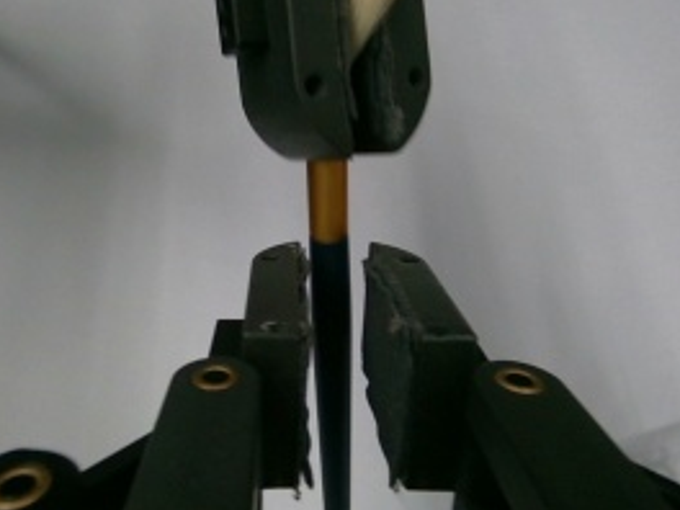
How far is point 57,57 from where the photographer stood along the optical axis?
1.096 ft

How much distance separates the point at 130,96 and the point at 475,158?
0.688 ft

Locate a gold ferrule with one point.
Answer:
(328, 197)

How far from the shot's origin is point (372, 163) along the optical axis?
1.070 feet

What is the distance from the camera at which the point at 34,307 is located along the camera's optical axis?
0.259 metres

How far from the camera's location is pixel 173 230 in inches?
11.39

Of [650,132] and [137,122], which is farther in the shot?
[650,132]

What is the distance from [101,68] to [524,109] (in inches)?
10.43

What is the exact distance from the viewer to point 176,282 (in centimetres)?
27.6

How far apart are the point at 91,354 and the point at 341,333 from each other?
202 mm

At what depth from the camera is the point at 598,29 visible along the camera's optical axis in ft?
1.327

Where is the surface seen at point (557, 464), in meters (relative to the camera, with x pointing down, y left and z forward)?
(0.020, -0.020, 0.055)

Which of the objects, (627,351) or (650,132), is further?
(650,132)

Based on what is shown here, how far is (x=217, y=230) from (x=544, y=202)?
0.601ft

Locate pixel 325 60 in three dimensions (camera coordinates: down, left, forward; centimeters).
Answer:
(-2.3, 0.2, 6.6)

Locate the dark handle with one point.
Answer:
(328, 364)

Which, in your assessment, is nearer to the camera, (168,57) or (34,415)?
(34,415)

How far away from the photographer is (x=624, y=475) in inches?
2.13

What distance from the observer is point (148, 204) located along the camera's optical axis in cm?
29.4
